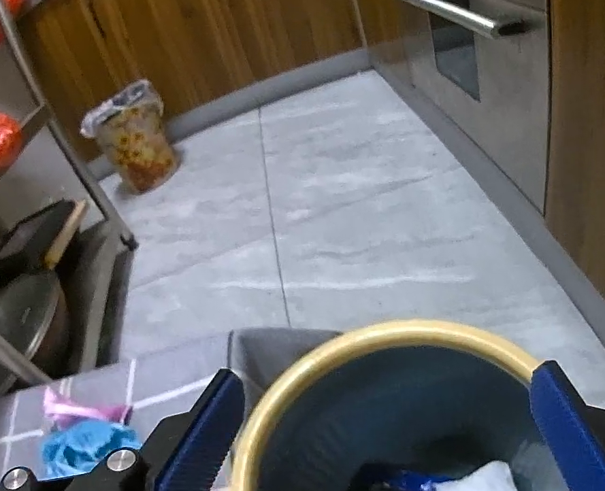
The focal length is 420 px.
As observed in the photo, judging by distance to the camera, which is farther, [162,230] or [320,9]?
[320,9]

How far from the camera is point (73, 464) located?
0.338 m

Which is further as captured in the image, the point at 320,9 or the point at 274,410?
the point at 320,9

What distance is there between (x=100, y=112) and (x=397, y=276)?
3.243ft

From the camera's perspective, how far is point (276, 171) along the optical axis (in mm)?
1123

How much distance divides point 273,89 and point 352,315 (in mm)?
1044

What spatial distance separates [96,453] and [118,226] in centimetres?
77.8

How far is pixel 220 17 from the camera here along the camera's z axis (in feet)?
4.113

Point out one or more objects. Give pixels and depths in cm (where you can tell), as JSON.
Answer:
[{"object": "blue wastebasket", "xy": [320, 458], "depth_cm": 36.5}, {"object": "grey rug", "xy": [15, 428]}]

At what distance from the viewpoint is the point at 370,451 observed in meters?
0.421

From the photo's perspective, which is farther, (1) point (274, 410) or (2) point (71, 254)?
(2) point (71, 254)

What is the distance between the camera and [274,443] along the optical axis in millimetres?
316

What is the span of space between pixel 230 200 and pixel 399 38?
60.3cm

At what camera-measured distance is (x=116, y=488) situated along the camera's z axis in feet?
0.210

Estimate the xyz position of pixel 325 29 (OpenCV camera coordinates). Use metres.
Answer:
(0.050, -0.755, 1.333)

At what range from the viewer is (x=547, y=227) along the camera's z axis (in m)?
0.544

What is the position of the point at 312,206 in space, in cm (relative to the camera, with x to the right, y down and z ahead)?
(2.1, -8.8, 95.0)

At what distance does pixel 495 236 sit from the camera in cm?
70.6
